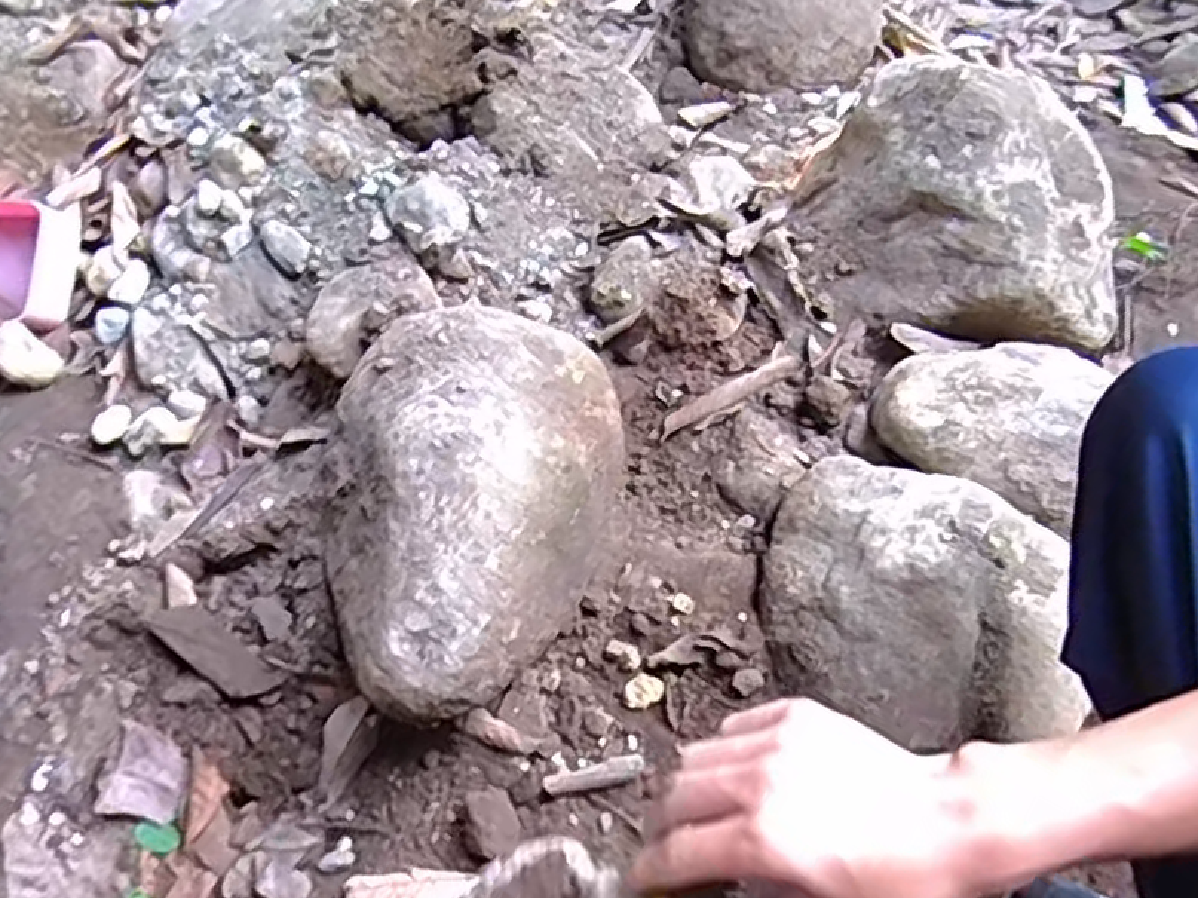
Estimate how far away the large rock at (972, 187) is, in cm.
87.4
